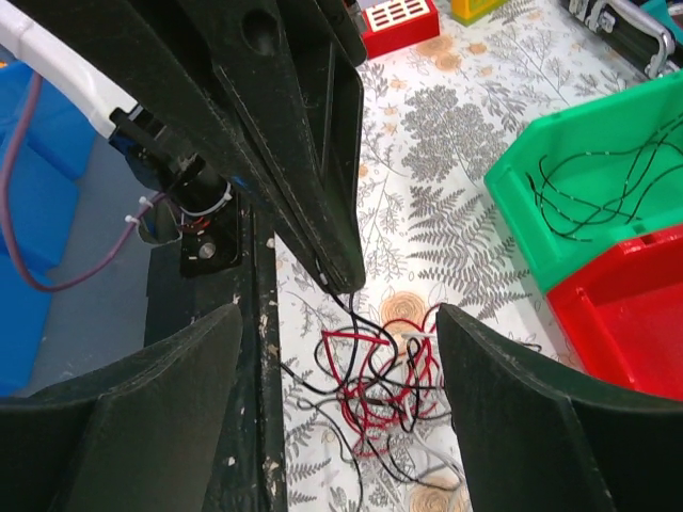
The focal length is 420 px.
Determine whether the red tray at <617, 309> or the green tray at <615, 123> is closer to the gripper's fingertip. the red tray
